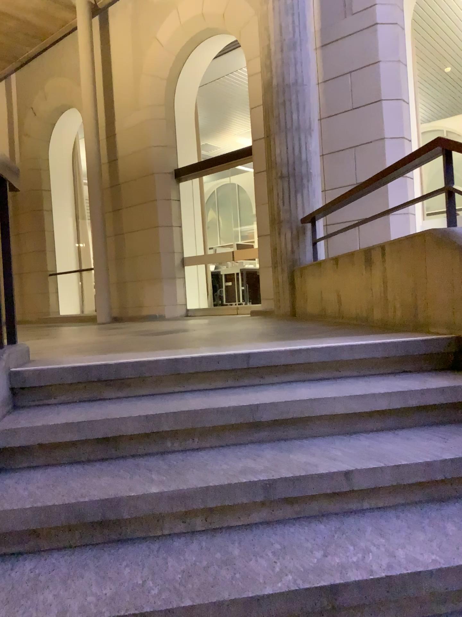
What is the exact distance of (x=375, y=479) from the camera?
161 cm

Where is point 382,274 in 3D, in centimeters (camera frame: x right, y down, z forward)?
(91, -16, 307)

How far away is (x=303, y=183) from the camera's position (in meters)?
4.95

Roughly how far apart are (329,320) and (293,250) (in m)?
1.24

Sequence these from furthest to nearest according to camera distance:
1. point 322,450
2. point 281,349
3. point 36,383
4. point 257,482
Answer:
point 281,349, point 36,383, point 322,450, point 257,482

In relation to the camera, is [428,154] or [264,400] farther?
[428,154]

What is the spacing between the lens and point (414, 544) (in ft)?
4.55

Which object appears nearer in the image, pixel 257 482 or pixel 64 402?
pixel 257 482

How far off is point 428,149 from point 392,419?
5.20ft

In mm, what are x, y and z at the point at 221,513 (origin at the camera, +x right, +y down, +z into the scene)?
(-26, 646, 1570)

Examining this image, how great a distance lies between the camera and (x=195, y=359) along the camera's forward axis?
218 centimetres

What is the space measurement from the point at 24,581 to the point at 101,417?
60cm

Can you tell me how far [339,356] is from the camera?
2.29 meters

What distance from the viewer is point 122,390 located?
208cm

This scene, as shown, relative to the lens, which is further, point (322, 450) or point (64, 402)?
point (64, 402)

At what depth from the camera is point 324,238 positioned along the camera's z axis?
4449 millimetres

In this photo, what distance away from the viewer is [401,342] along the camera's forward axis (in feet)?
7.54

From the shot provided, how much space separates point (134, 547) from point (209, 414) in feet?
1.74

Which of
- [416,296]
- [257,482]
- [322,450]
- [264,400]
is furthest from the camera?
[416,296]

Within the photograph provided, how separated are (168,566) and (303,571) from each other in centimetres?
35

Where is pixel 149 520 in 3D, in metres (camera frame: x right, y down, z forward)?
(-0.24, 0.66, 1.54)

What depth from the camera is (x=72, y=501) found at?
1472 millimetres

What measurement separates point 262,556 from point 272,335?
57.6 inches
